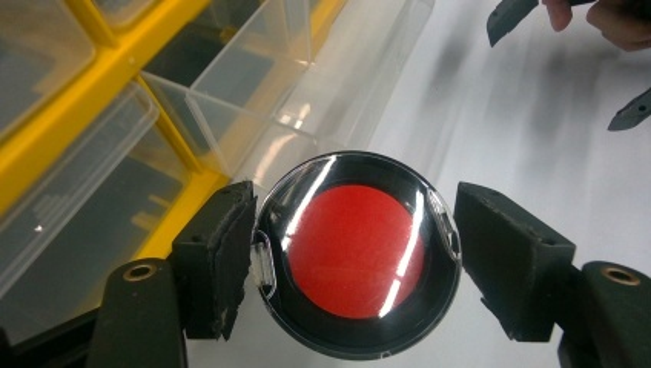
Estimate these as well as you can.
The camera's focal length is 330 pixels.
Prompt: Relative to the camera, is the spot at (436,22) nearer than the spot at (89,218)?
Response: no

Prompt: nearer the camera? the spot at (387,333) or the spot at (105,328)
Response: spot at (105,328)

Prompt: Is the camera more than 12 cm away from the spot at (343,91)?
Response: yes

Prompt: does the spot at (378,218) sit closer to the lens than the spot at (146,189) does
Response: yes

